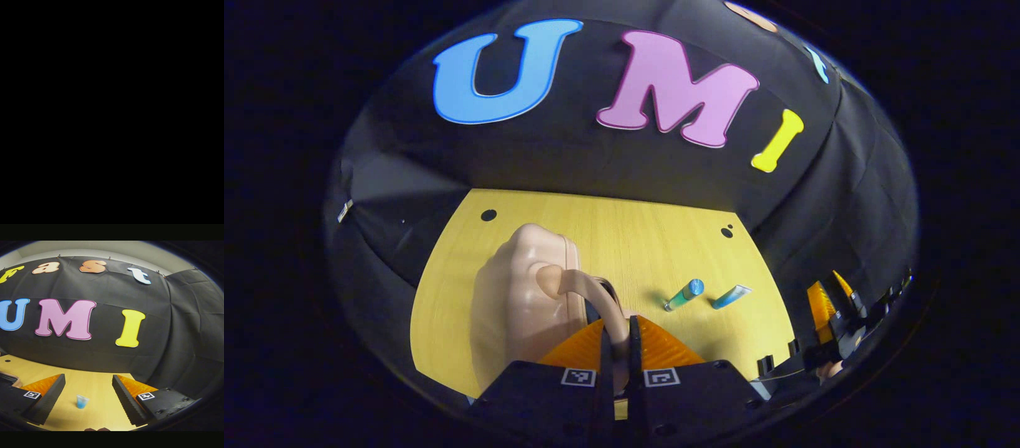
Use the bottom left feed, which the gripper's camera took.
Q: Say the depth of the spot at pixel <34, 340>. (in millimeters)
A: 492 mm
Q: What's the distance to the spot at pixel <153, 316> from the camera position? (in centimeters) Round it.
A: 67 cm
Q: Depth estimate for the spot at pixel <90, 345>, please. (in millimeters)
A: 593 mm
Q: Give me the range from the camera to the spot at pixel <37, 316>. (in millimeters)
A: 469 mm
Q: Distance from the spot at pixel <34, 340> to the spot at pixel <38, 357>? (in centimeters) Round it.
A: 16 cm
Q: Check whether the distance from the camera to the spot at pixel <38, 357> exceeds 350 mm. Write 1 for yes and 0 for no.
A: 1
